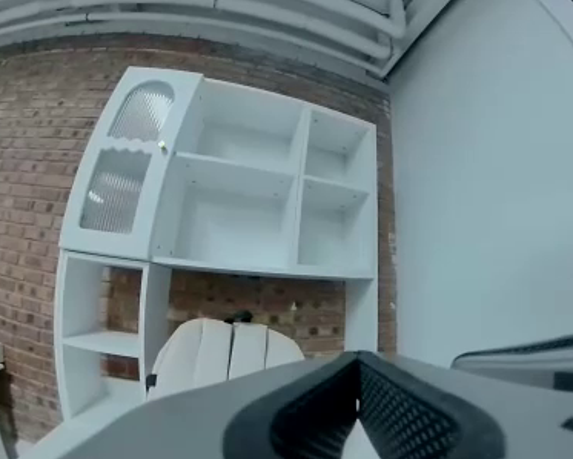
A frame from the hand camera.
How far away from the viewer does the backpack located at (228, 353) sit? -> I'd say 0.471 m.
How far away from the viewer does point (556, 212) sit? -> I'd say 0.362 m.
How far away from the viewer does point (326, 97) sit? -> I'd say 1.288 m.
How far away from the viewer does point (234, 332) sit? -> I'd say 0.525 m.
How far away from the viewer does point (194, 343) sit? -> I'd say 0.482 m.
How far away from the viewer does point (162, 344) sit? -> I'd say 0.728 m.
